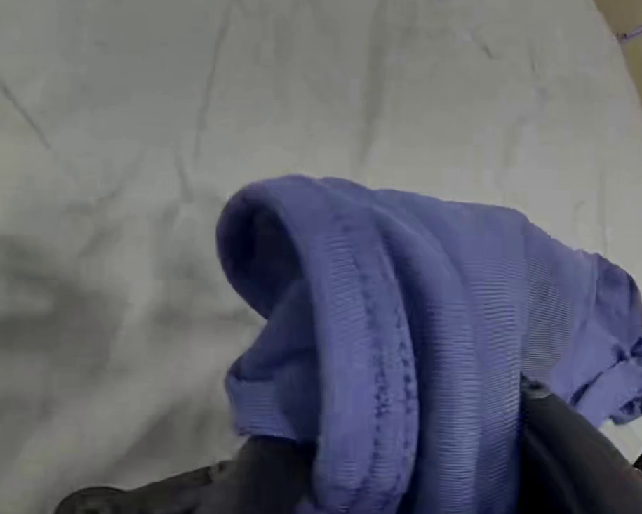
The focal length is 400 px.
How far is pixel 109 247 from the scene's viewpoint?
5.18 inches

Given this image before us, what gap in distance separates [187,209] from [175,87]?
0.164 feet

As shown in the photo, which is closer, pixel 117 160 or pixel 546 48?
pixel 117 160

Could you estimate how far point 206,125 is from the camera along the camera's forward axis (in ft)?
0.515

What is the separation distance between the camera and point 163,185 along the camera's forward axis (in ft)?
0.476

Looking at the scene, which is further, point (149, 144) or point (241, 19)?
point (241, 19)

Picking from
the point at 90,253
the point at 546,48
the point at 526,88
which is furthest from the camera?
the point at 546,48

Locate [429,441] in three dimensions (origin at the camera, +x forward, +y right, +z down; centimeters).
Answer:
(6.6, 1.7, 3.4)

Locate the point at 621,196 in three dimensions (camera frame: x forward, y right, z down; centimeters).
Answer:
(49.0, 46.0, -8.3)

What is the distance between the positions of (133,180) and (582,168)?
18.27 inches

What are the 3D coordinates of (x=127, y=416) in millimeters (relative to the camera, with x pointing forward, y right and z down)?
(126, -69, 55)

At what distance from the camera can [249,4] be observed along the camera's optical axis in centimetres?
17.2

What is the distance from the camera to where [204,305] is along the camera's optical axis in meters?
0.148

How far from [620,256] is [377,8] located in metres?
0.456

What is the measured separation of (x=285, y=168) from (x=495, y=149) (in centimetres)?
18.9

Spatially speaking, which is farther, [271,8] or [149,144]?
[271,8]

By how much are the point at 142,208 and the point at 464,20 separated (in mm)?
302

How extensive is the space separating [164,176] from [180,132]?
1.9 cm

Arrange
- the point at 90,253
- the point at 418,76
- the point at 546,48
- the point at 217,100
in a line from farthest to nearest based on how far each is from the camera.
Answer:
1. the point at 546,48
2. the point at 418,76
3. the point at 217,100
4. the point at 90,253

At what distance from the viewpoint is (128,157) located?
0.453 feet

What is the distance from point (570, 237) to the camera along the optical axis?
1.116 feet

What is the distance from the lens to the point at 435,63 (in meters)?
0.252

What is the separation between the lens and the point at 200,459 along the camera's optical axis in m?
0.136
